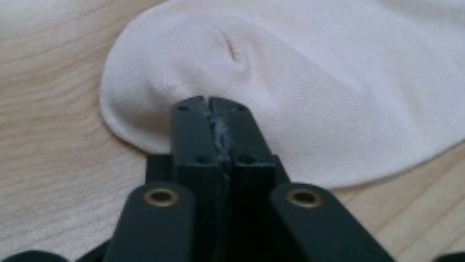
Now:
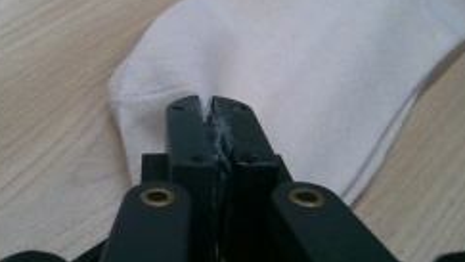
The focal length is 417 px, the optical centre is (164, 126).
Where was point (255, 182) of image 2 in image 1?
on the gripper
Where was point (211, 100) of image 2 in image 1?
moved
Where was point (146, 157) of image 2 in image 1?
on the gripper
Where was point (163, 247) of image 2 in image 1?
on the gripper
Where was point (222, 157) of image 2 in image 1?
on the gripper
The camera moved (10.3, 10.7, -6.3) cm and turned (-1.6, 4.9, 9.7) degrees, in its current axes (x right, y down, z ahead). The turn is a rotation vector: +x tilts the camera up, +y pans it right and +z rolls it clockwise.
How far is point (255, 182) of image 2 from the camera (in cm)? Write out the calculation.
Same point in image 1: it moves with the camera, so can't triangulate
Depth ≈ 8.0 cm
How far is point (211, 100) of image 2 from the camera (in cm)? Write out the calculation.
Same point in image 1: it moved, so can't triangulate
Depth ≈ 11.4 cm
